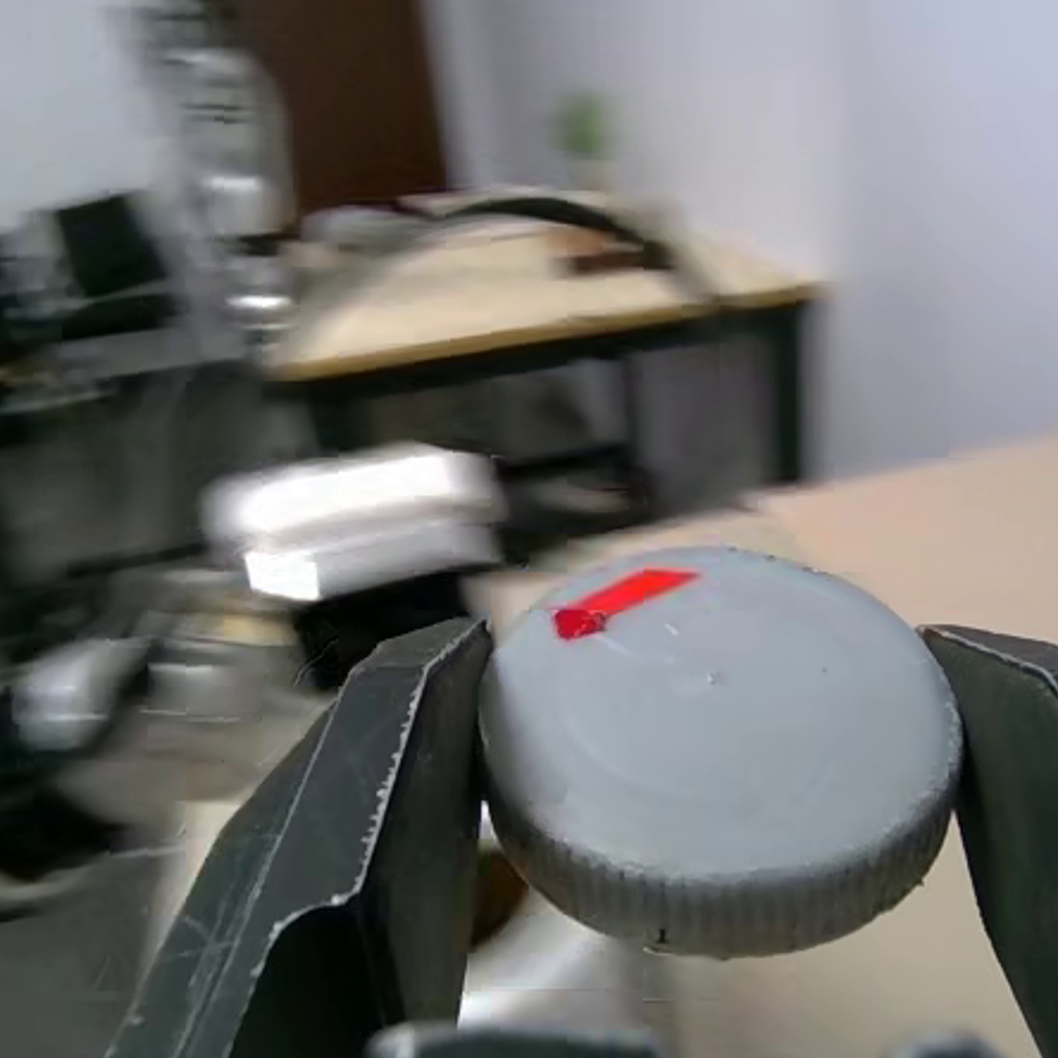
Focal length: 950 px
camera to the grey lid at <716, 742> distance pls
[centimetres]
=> Roughly 8.6 centimetres from the viewpoint.
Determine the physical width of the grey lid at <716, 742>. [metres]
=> I'd put it at 0.044 metres.
